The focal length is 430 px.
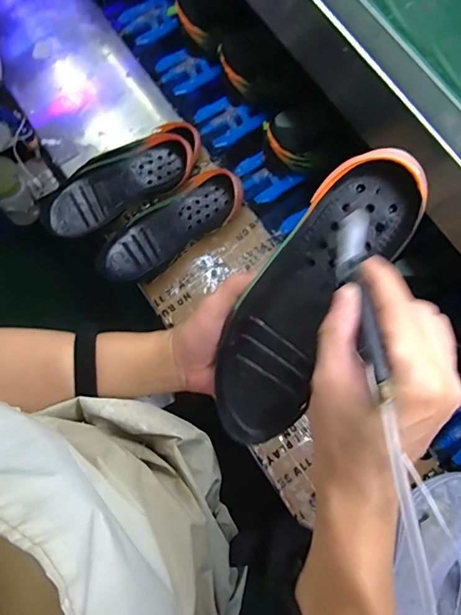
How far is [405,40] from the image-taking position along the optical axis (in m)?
0.397

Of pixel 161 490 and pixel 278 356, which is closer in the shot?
pixel 161 490

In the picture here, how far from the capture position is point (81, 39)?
0.873m

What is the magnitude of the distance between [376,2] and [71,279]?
1286 mm

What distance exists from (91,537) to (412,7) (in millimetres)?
505

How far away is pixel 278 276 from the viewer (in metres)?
0.387

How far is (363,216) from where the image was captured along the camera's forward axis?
1.010ft

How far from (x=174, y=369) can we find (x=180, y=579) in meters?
0.172

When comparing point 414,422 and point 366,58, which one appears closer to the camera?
point 414,422

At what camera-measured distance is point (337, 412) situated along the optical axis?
0.245m

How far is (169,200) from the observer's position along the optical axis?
730 millimetres

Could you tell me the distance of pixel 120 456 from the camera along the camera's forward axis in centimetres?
35.8

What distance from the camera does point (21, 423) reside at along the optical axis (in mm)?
279

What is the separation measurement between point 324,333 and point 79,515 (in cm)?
16.6

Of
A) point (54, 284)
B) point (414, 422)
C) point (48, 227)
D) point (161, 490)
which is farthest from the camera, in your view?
point (54, 284)

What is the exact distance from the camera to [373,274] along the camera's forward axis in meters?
0.268

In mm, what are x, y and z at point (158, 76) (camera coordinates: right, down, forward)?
(-148, -476, 892)

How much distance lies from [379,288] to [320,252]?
11.9 cm

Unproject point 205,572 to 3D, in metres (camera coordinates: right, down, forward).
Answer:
(-0.021, 0.226, 0.370)

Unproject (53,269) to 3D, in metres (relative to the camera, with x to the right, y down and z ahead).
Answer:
(-0.603, -0.128, 1.474)

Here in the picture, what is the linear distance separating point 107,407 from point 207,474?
0.365 ft

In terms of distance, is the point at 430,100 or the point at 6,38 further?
the point at 6,38

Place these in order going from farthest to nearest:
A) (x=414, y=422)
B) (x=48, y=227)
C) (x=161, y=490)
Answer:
1. (x=48, y=227)
2. (x=161, y=490)
3. (x=414, y=422)
